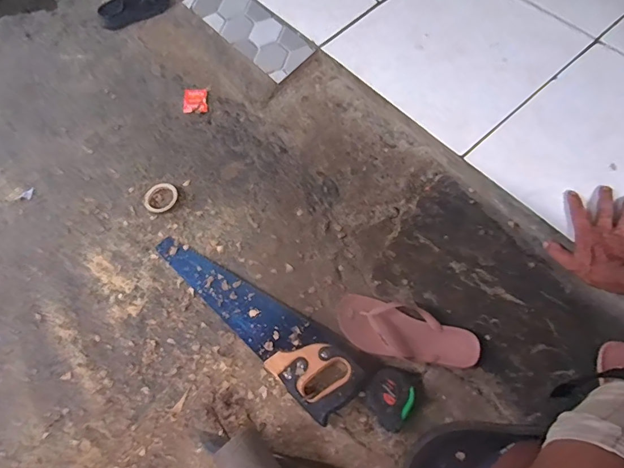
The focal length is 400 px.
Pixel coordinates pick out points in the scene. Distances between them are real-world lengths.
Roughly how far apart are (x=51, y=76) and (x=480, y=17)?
1024 millimetres

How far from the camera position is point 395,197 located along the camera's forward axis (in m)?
0.765

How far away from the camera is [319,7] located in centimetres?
92.1

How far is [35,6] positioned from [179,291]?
3.104ft

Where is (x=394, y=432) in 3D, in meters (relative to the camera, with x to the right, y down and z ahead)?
(0.127, 0.306, 0.616)

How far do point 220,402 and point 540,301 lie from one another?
557 mm

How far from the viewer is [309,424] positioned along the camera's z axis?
64.0cm

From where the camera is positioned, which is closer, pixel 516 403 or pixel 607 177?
pixel 516 403

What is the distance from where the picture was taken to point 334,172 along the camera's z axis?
80.3cm

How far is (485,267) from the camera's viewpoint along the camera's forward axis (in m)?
0.688

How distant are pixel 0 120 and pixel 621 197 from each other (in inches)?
51.00

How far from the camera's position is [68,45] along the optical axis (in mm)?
1020

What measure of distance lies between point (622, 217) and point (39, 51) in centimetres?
132.6

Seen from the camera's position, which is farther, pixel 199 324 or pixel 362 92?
pixel 362 92

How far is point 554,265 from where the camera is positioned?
0.670 metres

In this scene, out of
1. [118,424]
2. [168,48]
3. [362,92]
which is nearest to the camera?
[118,424]

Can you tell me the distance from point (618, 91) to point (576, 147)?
0.151m

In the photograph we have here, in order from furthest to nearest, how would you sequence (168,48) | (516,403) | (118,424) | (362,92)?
1. (168,48)
2. (362,92)
3. (118,424)
4. (516,403)

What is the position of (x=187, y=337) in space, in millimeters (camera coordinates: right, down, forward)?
(-224, 187, 719)

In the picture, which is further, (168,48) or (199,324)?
(168,48)

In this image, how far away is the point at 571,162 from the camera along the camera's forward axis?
70.0cm

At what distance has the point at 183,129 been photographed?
893 mm

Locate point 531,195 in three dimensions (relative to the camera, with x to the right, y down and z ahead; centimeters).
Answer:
(37.5, -6.7, 68.2)
